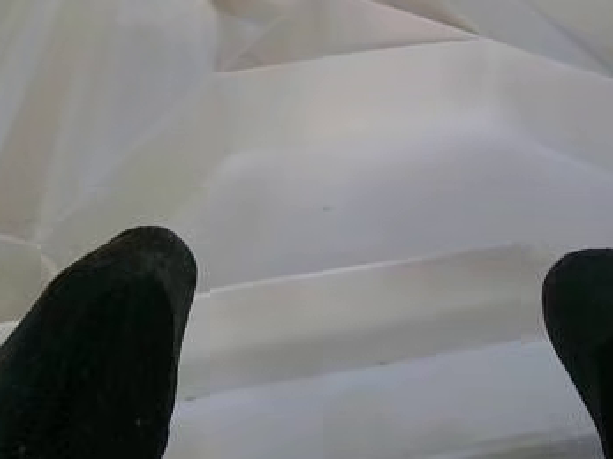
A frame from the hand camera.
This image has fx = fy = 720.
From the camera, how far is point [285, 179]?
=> 24.2 cm
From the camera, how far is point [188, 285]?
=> 10.3 cm
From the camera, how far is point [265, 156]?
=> 25.3 cm
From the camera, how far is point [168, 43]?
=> 34.0 cm
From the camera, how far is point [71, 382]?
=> 6.9 cm
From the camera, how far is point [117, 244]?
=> 9.5 cm
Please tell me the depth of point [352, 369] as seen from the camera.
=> 13.5 cm
